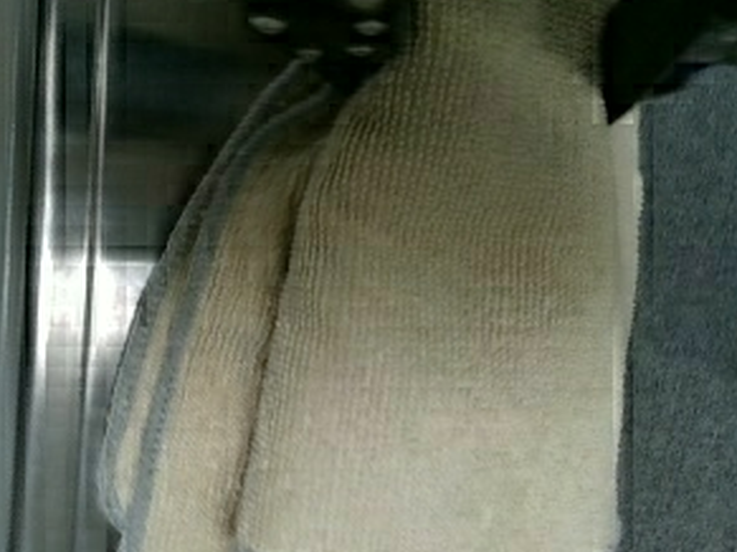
| point x=659, y=467 or point x=92, y=127 farther away | point x=659, y=467 |
| distance camera to point x=87, y=102 | 16.0 centimeters |
| Euclidean point x=56, y=381–point x=87, y=102 | 5.9 centimeters |
| direct distance point x=112, y=365–point x=92, y=127 | 5.1 centimeters |
| camera range gap point x=674, y=259 over point x=56, y=381 | 23.2 centimeters |
